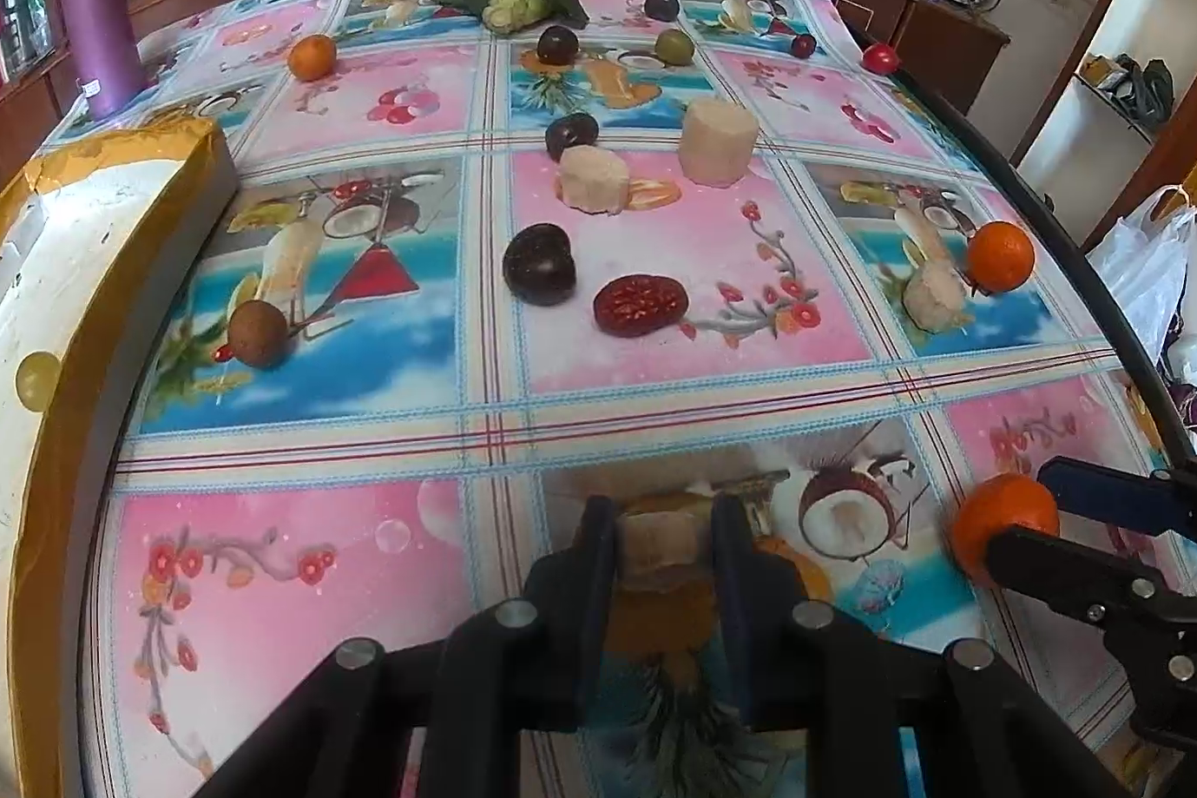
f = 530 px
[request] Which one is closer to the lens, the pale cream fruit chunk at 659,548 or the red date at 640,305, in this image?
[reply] It's the pale cream fruit chunk.
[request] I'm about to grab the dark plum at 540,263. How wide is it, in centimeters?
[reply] Just about 2.3 cm.
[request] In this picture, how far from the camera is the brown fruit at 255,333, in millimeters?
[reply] Maybe 127 mm.
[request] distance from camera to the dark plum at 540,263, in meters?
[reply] The camera is 0.160 m from the dark plum at 540,263.
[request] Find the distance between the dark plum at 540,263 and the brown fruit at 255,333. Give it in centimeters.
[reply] 9.4 cm
